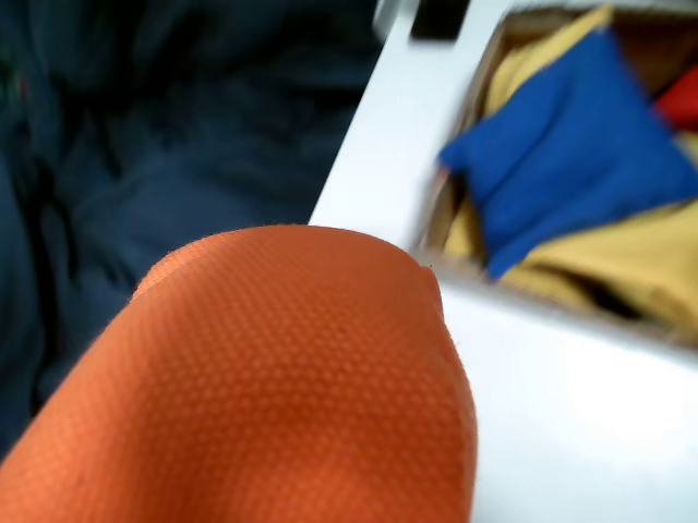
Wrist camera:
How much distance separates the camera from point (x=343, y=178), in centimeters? 30.3 cm
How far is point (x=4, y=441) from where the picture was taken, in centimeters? 40.0 cm
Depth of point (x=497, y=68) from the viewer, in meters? 0.215 m
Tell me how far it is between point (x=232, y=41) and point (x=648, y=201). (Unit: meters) 0.381 m
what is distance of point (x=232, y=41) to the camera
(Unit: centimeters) 37.8 cm
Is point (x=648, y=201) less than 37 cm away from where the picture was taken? yes
